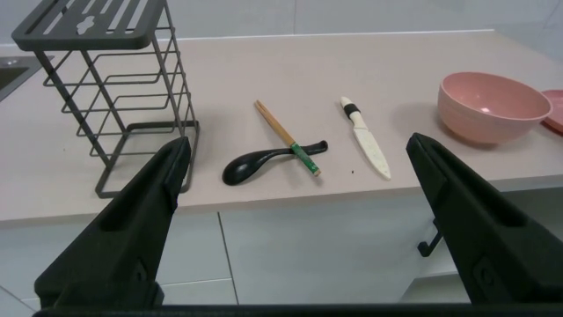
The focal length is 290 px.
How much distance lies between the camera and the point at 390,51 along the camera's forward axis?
749mm

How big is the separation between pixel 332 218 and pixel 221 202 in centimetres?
16.9

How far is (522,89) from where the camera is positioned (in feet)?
1.515

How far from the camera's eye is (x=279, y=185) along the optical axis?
0.386 meters

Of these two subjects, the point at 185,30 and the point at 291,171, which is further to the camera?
the point at 185,30

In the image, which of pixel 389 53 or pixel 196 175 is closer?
pixel 196 175

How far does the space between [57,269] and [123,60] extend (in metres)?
0.740

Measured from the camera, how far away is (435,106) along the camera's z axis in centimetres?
54.3

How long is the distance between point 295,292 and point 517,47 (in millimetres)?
877

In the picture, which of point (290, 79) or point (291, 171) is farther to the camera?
point (290, 79)

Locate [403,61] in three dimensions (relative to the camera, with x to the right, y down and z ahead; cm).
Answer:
(30.1, -24.5, 70.6)

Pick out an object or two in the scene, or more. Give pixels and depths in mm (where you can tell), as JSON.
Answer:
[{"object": "dark wire dish rack", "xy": [119, 83]}, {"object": "white knife", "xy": [366, 149], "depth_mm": 432}, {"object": "black spoon", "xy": [261, 163], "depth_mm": 392}, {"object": "pink bowl", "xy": [493, 105], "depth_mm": 493}]

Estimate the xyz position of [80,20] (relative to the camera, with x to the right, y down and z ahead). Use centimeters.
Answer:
(-18.7, -13.1, 26.9)

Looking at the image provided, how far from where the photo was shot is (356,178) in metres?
0.398

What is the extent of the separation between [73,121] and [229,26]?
0.471 metres

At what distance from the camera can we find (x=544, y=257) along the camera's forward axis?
69 millimetres

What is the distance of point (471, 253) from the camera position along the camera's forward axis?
0.087 m

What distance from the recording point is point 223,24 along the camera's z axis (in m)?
0.779
